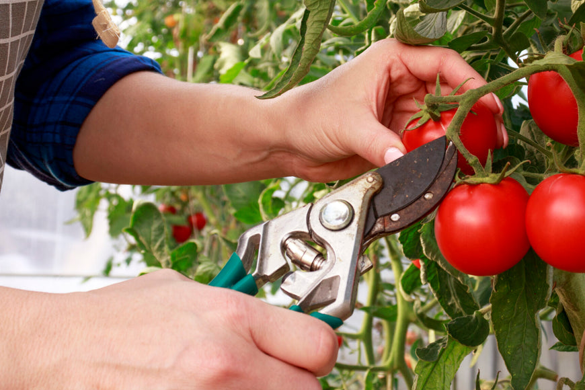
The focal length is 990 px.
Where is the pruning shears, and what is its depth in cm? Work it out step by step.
Position in the image: (339, 233)
Opposite edges: (243, 292), (456, 158)
Size in pixels = √((456 − 243)² + (292 − 158)²) = 252 px
Real size ≈ 13.6 cm
Distance from the camera = focal length × real size ÷ size in pixels = 990 × 13.6 ÷ 252 = 53.4 cm
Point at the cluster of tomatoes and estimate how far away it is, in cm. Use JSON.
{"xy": [571, 198], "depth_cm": 46.4}
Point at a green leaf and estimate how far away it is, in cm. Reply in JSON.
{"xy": [520, 317], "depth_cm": 52.2}
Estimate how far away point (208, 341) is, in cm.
44.9
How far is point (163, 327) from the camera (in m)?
0.46
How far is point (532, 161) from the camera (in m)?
0.59
